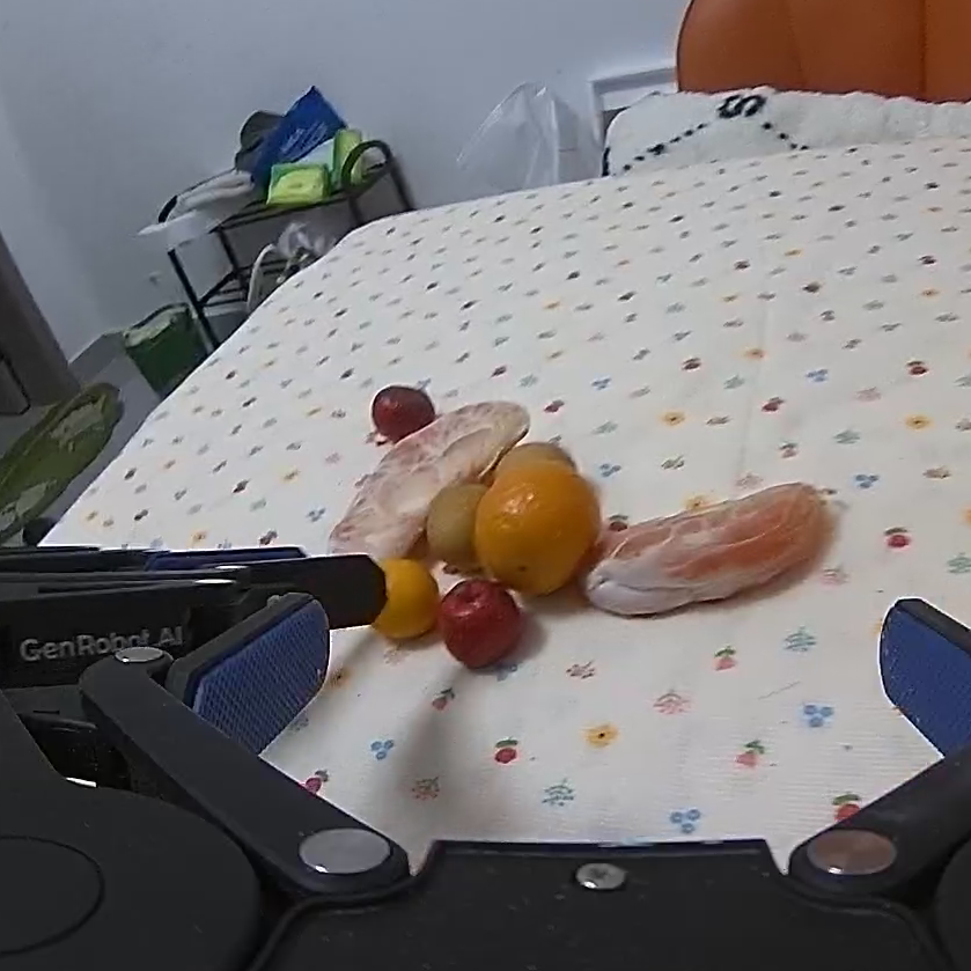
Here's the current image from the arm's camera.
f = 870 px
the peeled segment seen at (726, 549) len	72 millimeters
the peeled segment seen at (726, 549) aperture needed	25 millimeters
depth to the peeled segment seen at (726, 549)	227 millimeters
